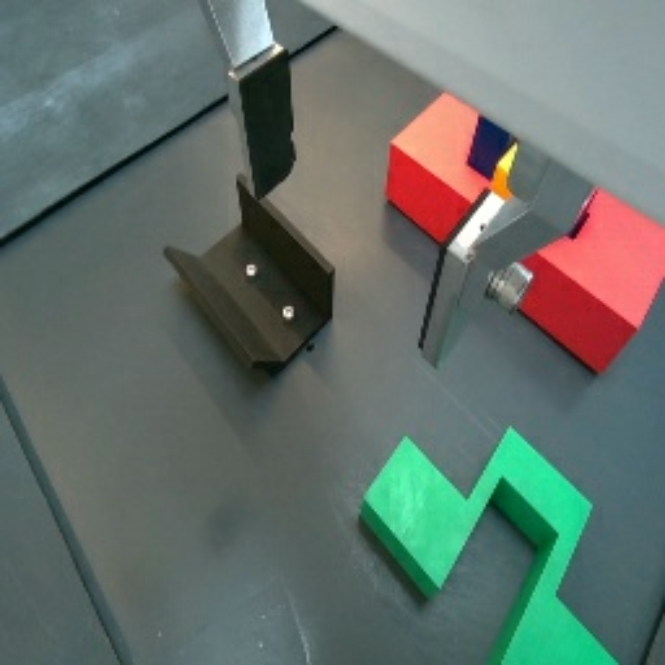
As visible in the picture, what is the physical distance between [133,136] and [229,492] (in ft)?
1.052

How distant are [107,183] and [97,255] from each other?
7.9 cm

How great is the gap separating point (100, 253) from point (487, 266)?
38.3cm

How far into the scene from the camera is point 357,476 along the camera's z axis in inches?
11.68

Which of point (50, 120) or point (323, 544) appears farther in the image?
point (50, 120)

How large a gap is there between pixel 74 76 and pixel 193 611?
15.94 inches

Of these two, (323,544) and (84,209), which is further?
(84,209)

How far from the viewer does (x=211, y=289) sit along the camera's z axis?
340 millimetres

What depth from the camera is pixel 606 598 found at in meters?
0.262

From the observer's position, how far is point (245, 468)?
298 millimetres

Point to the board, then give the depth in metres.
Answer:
[448,164], 0.365 metres

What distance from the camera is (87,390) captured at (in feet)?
1.066

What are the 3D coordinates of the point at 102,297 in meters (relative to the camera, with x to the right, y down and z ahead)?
(-0.202, -0.024, 0.365)

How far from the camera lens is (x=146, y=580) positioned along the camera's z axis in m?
0.265

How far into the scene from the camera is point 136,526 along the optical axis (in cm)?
28.0

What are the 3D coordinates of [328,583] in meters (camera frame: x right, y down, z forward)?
(0.002, 0.124, 0.265)

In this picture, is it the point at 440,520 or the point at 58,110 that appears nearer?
the point at 440,520

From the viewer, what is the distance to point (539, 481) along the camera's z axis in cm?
26.5

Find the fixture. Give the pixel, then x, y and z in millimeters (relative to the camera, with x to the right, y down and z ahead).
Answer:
(255,294), at (-61, -25, 359)
